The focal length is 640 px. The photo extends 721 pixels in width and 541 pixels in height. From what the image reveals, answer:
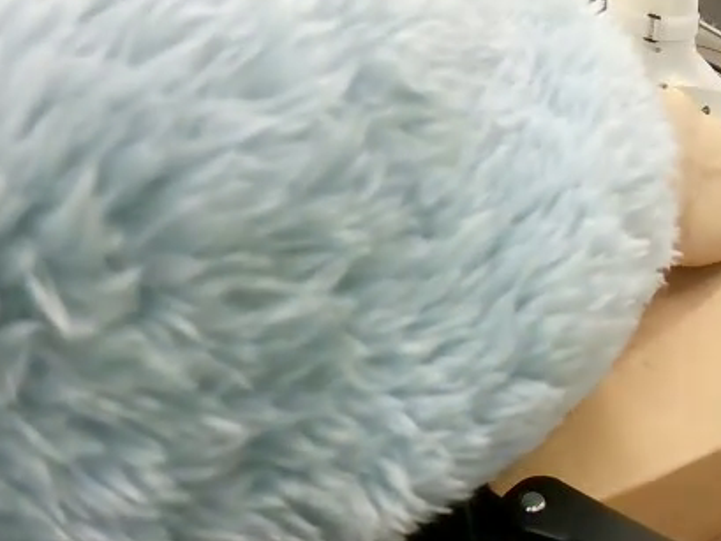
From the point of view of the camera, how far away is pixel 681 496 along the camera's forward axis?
168 mm

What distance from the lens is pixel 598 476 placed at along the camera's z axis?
153mm

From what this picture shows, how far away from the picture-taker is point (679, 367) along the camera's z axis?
0.575ft

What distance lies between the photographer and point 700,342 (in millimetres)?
181

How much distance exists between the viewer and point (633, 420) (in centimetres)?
16.4

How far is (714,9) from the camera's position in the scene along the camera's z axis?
3166mm

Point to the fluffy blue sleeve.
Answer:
[187,229]

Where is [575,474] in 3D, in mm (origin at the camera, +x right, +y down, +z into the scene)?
(56, 54, 155)

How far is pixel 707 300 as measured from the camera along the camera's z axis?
19.5 cm

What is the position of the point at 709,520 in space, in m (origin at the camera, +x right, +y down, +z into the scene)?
(0.129, 0.094, 0.199)

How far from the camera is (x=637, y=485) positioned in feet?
0.493
